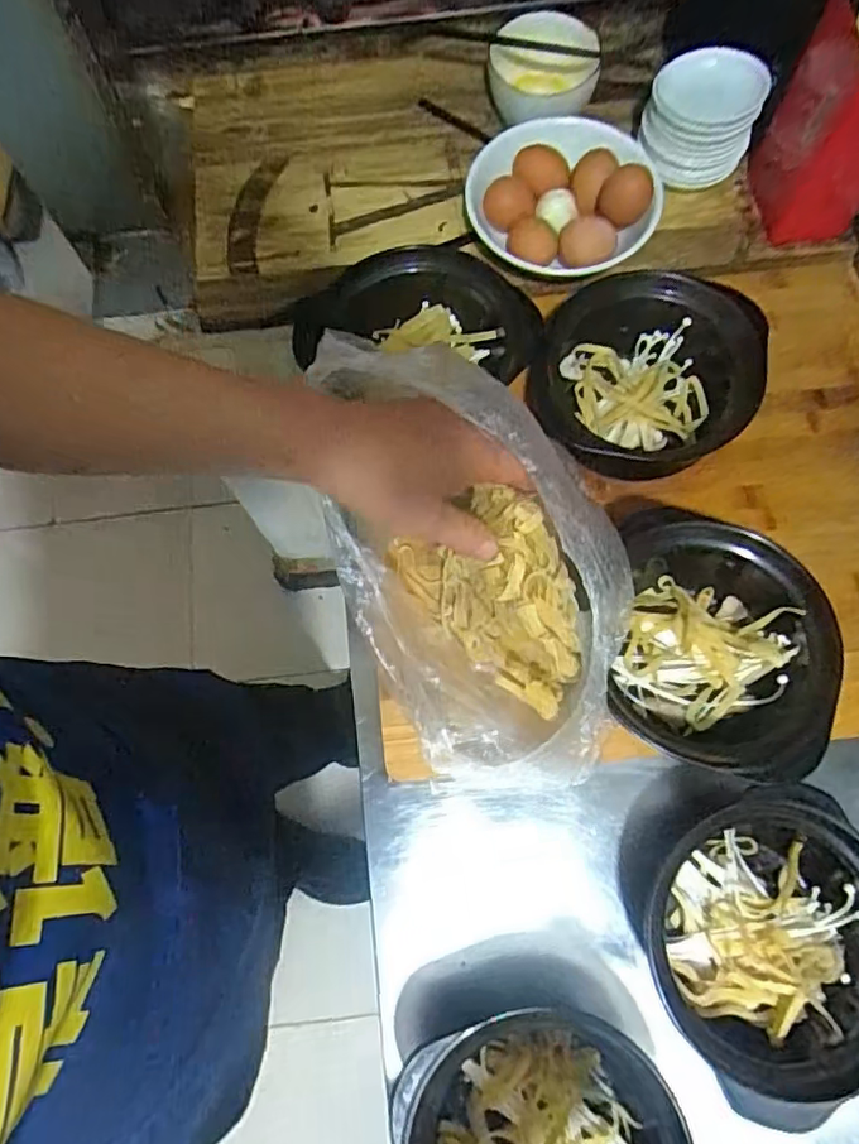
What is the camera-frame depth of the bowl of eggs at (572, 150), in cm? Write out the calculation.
Opposite edges: (464, 198), (663, 198)
Actual span across the view ≈ 18.8 cm
Span in the image = 663 - 464 = 199 px
Focal length ≈ 700 px
Distance from the camera = focal length × actual span / span in the image = 700 × 18.8 / 199 = 66.1 cm
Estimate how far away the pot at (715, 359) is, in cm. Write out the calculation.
Opposite edges: (526, 376), (767, 375)
Actual span across the view ≈ 20.5 cm
Span in the image = √((767 - 526)² + (376 - 375)²) = 241 px
Distance from the camera = focal length × actual span / span in the image = 700 × 20.5 / 241 = 59.5 cm
